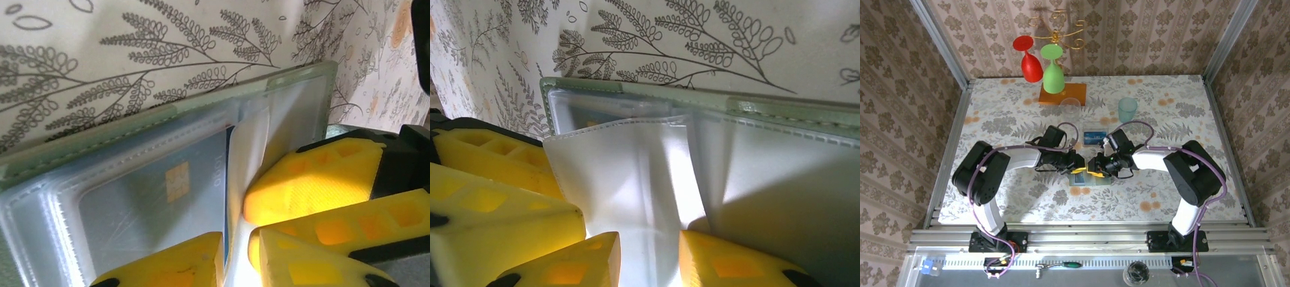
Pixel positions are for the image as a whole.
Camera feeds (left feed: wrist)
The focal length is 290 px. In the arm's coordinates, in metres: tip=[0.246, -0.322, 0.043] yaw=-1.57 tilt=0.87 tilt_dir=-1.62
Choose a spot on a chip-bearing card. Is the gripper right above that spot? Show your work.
Chip-bearing card: at (155, 198)
Going straight down, the gripper lands at: (208, 223)
Error right in the picture ≈ -0.019 m
Error up in the picture ≈ 0.024 m
Picture right, in the arm's axes = (cos(yaw), sin(yaw)) = (cos(-1.57), sin(-1.57)) = (0.001, -1.000)
Picture up, in the arm's axes = (-sin(yaw), cos(yaw)) = (1.000, 0.001)
Move = error right × picture right + error up × picture up = -0.019 × (0.001, -1.000) + 0.024 × (1.000, 0.001) = (0.024, 0.019) m
New position = tip + move = (0.246, -0.322) + (0.024, 0.019) = (0.270, -0.303) m
Length of the move = √(0.024² + 0.019²) = 0.031 m
Lined up (within 0.02 m)? 0.031 ≥ 0.02, so no
